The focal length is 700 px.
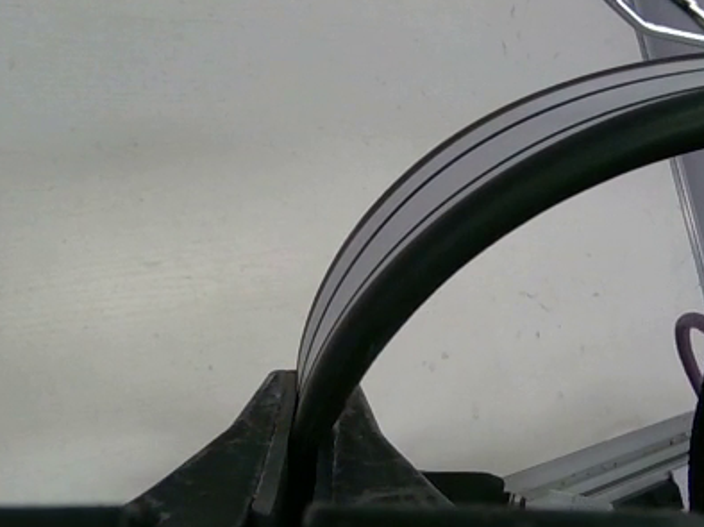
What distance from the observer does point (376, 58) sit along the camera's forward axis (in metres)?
0.590

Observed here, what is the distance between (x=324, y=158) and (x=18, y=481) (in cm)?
30.9

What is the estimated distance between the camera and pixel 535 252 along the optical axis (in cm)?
62.7

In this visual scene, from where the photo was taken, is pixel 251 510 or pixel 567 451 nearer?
pixel 251 510

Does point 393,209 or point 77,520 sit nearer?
point 77,520

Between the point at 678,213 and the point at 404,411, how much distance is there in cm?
39.2

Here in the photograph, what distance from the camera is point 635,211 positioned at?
70.0cm

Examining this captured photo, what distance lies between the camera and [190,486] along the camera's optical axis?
85mm

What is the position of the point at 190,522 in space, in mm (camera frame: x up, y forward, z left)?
(-27, 71, 17)

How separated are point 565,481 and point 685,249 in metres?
0.295

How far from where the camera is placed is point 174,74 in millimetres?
504

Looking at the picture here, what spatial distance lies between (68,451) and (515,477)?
346 millimetres

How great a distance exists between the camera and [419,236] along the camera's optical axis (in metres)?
0.098

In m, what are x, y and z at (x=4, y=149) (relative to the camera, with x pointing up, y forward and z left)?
(0.071, 0.440, 0.218)

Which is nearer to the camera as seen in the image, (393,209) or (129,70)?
(393,209)

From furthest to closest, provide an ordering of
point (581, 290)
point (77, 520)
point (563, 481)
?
point (581, 290) > point (563, 481) > point (77, 520)

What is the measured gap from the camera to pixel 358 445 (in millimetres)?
101

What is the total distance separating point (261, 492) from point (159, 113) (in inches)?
17.58

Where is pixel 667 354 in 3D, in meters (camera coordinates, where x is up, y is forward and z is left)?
(-0.089, 0.680, -0.307)

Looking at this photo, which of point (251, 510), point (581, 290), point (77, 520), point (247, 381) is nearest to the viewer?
point (77, 520)

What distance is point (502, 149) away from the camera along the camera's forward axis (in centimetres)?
10.3

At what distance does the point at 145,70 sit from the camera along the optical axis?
495 mm

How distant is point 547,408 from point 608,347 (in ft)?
0.314
